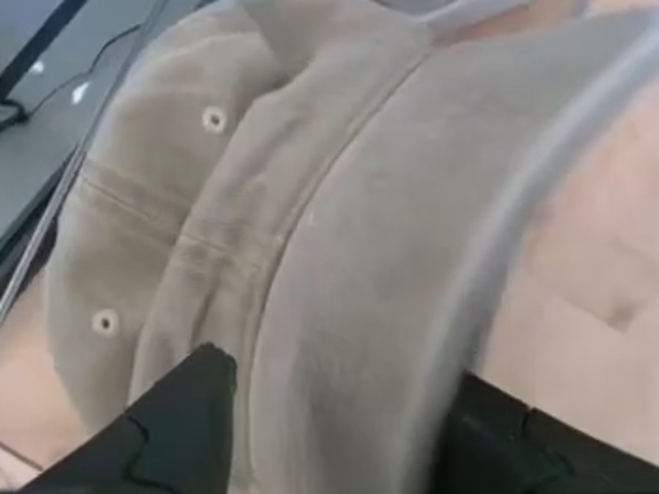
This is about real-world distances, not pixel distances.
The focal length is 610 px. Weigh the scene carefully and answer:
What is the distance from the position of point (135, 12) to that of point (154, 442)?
63.81 inches

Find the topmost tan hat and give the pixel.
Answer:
(276,186)

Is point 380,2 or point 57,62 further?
point 57,62

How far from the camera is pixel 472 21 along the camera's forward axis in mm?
320

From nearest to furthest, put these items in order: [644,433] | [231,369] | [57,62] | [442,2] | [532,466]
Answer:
[532,466] → [231,369] → [644,433] → [442,2] → [57,62]

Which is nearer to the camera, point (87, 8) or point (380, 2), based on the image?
point (380, 2)

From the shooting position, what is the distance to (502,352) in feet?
0.915

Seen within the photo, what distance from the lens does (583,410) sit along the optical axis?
266 millimetres

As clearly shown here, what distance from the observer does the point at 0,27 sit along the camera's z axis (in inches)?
61.99

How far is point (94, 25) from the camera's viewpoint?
1.497 meters

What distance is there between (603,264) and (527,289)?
0.110 ft

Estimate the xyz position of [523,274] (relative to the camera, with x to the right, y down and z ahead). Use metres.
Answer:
(0.086, 0.012, 0.289)

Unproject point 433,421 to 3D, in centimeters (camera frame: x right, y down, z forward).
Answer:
(1.3, 2.3, 8.2)

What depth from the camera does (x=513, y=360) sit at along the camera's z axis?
0.908 ft

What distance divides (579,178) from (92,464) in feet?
0.923

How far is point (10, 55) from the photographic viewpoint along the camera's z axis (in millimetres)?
1533

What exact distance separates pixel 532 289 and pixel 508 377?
41 millimetres

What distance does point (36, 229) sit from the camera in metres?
0.316
